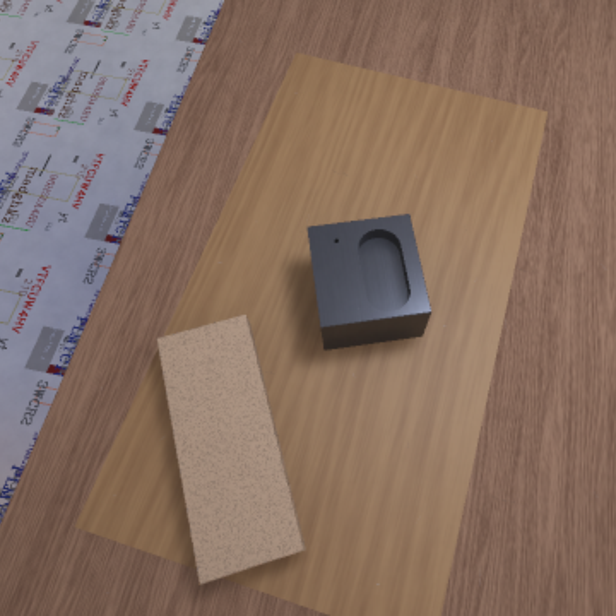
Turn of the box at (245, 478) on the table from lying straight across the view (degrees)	75
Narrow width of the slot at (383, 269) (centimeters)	4
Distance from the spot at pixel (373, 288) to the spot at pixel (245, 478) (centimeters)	21
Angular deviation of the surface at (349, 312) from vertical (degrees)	90
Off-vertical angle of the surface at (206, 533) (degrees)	90
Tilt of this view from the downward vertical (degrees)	23
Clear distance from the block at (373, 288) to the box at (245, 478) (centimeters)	7
